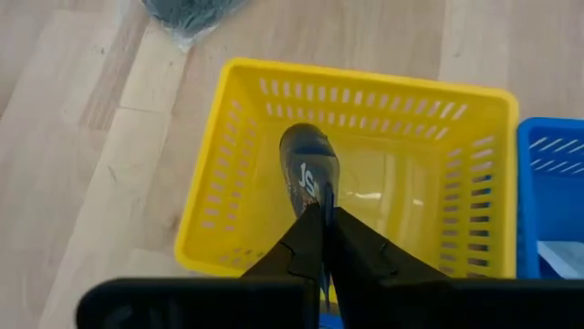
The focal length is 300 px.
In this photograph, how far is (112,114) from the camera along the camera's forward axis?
0.232 meters

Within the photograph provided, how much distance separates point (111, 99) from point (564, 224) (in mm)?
324

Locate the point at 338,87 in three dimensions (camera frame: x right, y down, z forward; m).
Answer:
(0.024, -0.043, 0.161)

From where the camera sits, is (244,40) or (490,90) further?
(244,40)

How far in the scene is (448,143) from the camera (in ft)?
0.593

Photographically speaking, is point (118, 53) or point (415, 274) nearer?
point (415, 274)

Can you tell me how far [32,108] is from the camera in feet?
0.788

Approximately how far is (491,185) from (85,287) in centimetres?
25.3

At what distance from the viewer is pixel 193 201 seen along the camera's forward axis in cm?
15.0

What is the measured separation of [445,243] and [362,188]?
0.058m

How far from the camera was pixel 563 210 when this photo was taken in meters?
0.179

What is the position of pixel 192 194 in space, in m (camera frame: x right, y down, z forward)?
(-0.052, 0.013, 0.151)

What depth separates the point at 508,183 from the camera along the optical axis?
0.132m

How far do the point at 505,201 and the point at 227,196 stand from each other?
142mm

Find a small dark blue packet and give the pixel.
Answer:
(310,174)

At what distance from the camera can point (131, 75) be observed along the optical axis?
23.9cm

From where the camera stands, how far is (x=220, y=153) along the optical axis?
0.547 ft

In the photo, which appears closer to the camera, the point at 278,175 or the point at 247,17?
the point at 278,175
